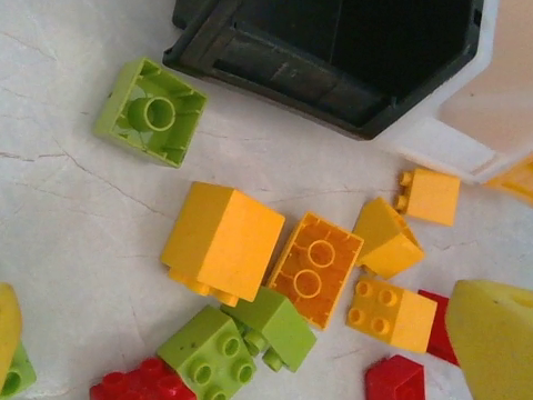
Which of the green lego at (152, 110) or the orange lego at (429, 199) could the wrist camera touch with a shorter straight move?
the green lego
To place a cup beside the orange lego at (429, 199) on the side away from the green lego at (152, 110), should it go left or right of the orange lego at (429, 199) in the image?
right
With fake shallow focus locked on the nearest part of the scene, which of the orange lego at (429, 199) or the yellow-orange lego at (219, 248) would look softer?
the orange lego
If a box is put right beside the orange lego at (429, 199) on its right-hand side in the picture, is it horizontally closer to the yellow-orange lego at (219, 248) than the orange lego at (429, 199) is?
no
